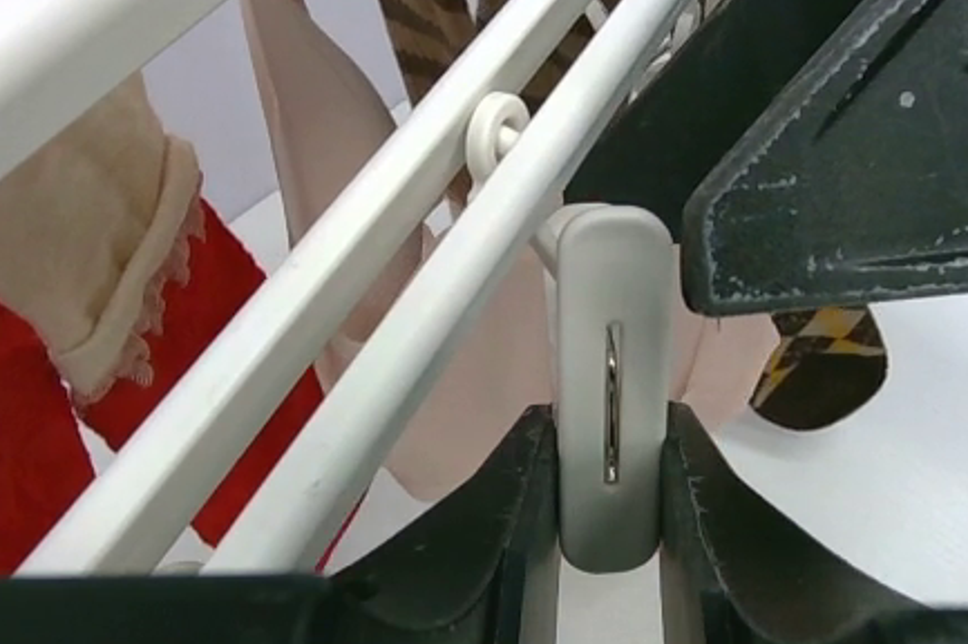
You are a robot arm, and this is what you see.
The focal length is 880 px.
how far the white clip near (x=609, y=258) from gripper fingers
(Unit: centimeters) Format: JSON
Answer:
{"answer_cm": 4.6}
